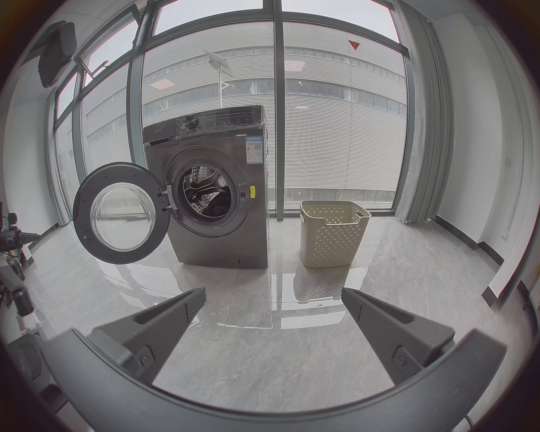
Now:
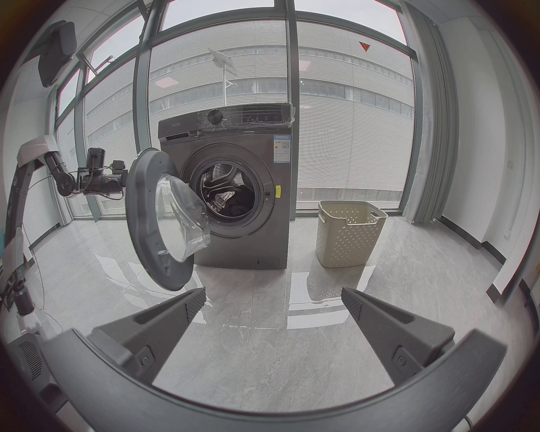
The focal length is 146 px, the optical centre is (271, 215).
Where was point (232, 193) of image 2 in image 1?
[216, 194]
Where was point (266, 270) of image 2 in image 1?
[248, 269]
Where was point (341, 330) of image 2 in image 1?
[317, 332]
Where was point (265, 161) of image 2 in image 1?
[238, 162]
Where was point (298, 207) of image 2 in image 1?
[286, 208]
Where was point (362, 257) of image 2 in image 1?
[346, 257]
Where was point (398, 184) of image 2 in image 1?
[392, 184]
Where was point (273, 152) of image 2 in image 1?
[246, 154]
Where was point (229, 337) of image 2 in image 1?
[206, 332]
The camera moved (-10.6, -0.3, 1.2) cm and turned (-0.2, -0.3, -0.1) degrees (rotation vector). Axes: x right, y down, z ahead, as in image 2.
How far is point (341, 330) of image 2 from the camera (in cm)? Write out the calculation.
Match in image 1: (317, 332)
Lens distortion: too large to triangulate
Depth by eye ≈ 48.3 cm
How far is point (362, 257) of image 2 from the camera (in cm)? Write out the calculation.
Match in image 1: (346, 257)
Lens distortion: too large to triangulate
Depth by eye ≈ 78.7 cm
